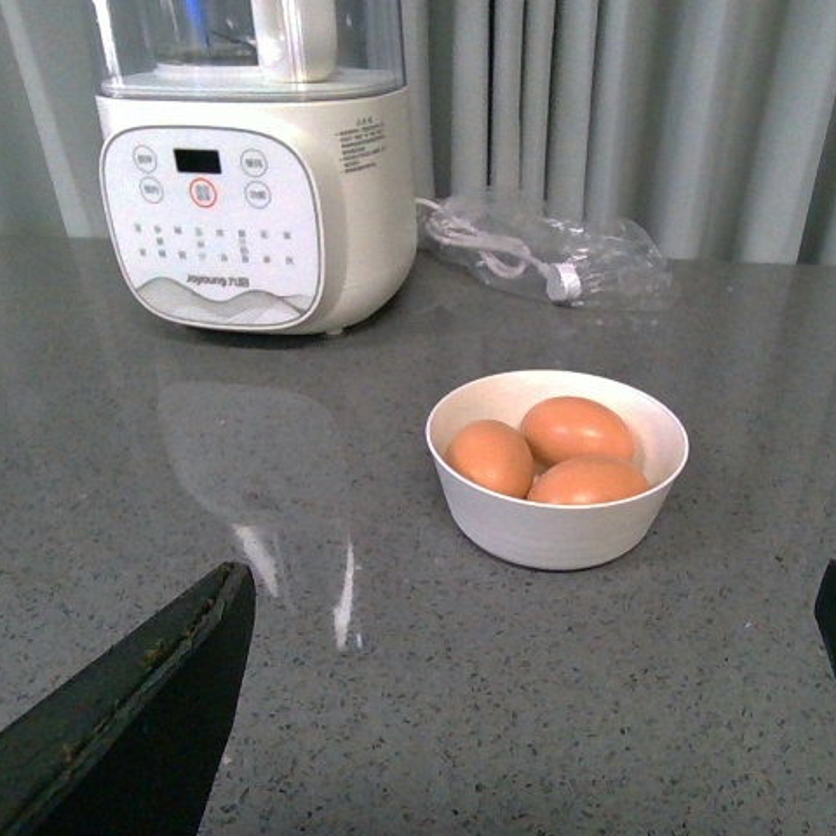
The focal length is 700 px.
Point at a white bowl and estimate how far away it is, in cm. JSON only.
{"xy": [537, 535], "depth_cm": 28.1}
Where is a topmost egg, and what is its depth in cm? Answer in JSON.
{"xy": [563, 427], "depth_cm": 33.3}
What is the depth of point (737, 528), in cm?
33.0
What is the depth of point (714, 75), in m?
0.615
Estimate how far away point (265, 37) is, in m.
0.434
